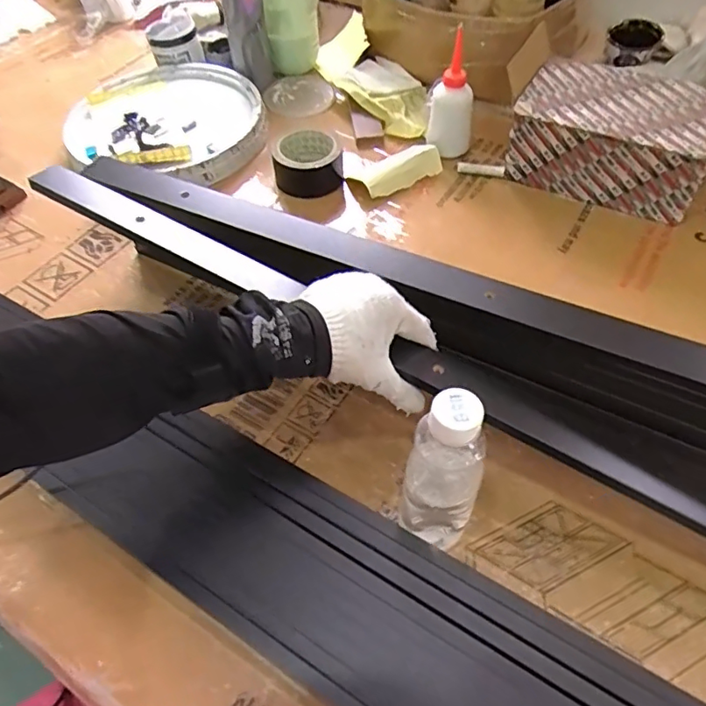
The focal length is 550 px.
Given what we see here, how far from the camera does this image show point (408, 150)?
0.79 meters

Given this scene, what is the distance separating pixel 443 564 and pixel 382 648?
7.6cm

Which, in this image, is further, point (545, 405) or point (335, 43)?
point (335, 43)

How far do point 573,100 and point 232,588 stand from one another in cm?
65.2

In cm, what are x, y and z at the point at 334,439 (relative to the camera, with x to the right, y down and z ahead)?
(-1.9, 8.6, 54.6)

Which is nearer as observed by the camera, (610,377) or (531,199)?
(610,377)

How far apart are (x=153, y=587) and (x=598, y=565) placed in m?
0.37

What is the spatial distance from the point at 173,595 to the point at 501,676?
0.26 meters

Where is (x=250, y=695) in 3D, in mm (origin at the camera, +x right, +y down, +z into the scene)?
(-77, 255, 410)

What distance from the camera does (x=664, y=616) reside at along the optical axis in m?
0.44

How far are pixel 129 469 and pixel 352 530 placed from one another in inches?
8.04

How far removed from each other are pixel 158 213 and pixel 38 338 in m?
0.23

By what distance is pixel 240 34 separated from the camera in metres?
0.81

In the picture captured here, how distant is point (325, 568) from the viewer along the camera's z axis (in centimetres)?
44.0

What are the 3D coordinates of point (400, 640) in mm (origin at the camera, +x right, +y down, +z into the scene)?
(35, 214, 409)

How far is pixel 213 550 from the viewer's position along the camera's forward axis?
46.0 centimetres

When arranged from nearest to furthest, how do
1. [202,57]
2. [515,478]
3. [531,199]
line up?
[515,478]
[531,199]
[202,57]

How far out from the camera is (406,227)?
0.72 metres

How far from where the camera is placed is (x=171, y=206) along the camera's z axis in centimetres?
54.1

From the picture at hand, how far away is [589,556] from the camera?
0.47m

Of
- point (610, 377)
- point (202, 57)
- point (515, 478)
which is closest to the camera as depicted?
point (610, 377)

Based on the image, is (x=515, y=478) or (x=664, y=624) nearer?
(x=664, y=624)

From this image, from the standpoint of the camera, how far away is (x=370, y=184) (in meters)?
0.74
